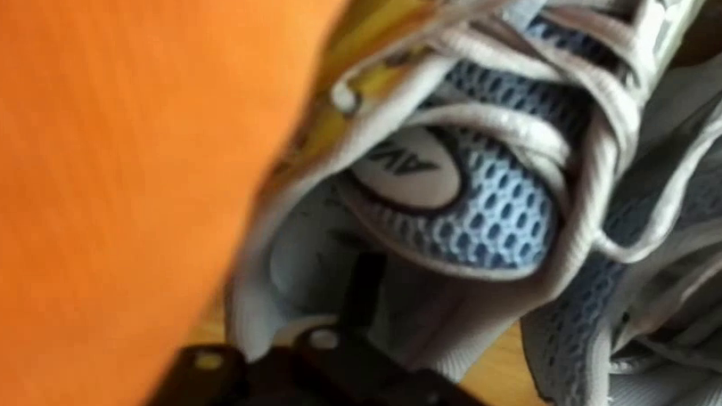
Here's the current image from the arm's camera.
Where along the depth axis is the point at (611,212), counting from the camera?
A) 6.5 centimeters
B) 13.5 centimeters
C) 28.0 centimeters
D) 3.2 centimeters
=> B) 13.5 centimeters
Work out which of the point at (627,8) and the point at (328,234) is closer to the camera.
A) the point at (328,234)
B) the point at (627,8)
=> B) the point at (627,8)
How far is the point at (377,395) from the point at (664,276)?
A) 9.4 centimeters
B) 4.4 centimeters
=> A) 9.4 centimeters
Which has the larger distance to the camera, the point at (664,276) or the point at (358,101)?
A) the point at (358,101)
B) the point at (664,276)
=> B) the point at (664,276)
The point at (297,328) and the point at (377,395): which is further from the camera?
A) the point at (377,395)
B) the point at (297,328)
=> B) the point at (297,328)
Please determine how far apart the point at (358,101) and the point at (328,234) are.
A) 4.3 centimeters
B) 7.5 centimeters
C) 13.2 centimeters
=> A) 4.3 centimeters
Taking depth into account, what's the distance between the point at (611,212) and the point at (627,8)?
A) 6.5 centimeters
B) 1.8 centimeters
C) 2.7 centimeters
D) 4.2 centimeters
=> D) 4.2 centimeters
